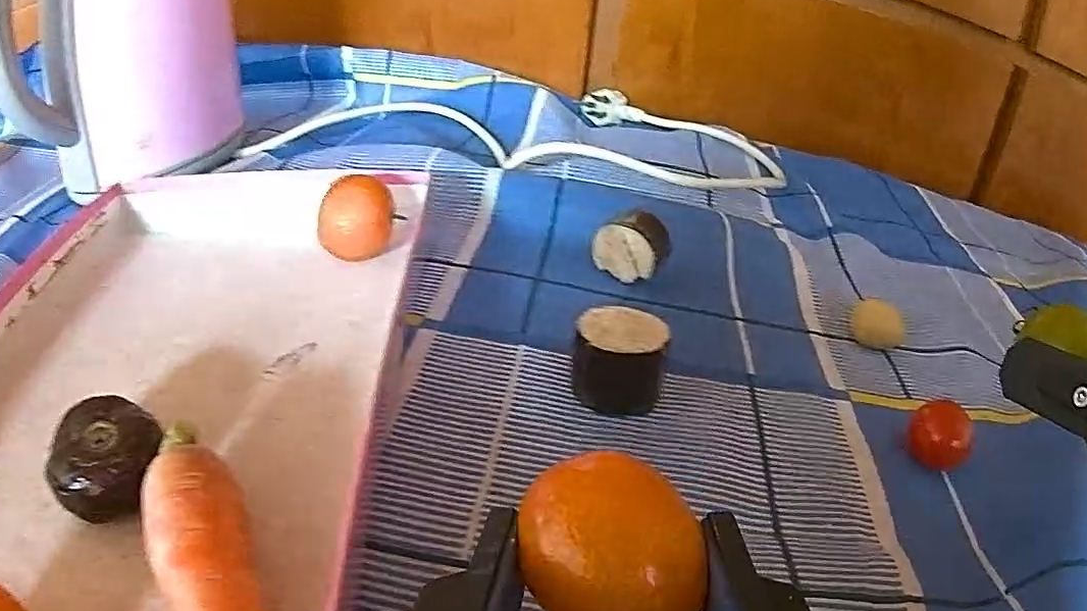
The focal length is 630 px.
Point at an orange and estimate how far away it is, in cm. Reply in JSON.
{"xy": [611, 546], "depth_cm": 10.2}
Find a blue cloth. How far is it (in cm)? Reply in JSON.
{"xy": [1030, 560], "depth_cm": 18.5}
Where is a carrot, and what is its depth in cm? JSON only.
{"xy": [197, 532], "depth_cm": 11.8}
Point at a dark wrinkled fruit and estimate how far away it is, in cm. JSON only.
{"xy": [106, 441], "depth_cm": 13.6}
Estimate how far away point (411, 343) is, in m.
0.232
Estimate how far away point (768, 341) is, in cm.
27.9
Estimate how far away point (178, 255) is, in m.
0.252
